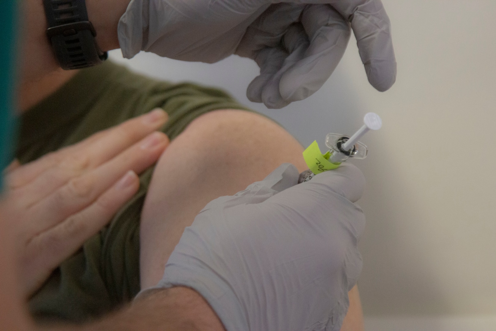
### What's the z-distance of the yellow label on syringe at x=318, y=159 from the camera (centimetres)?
21.6 cm

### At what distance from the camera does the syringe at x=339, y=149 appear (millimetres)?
206 mm

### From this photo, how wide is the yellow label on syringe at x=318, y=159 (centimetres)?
1.3 cm

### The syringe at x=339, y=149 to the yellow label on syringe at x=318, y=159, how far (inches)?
0.5 in

